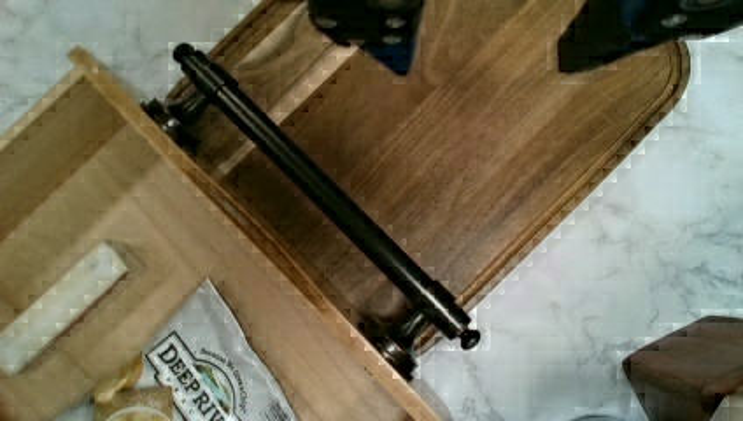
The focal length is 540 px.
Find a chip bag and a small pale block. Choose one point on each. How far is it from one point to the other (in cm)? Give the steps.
Chip bag: pixel (205, 372), depth ≈ 39.5 cm
Small pale block: pixel (60, 307), depth ≈ 38.8 cm
Gap across the image ≈ 11.3 cm
Depth gap = 39.5 − 38.8 = 0.7 cm
Straight-line distance = √(gap across the image² + depth gap²) = √(11.3² + 0.7²) = 11.3 cm
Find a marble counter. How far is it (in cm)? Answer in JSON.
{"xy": [631, 264], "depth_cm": 45.0}
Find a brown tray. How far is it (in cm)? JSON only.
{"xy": [489, 158], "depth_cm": 45.0}
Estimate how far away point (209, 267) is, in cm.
43.0
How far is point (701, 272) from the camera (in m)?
0.448
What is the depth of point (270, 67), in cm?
45.9
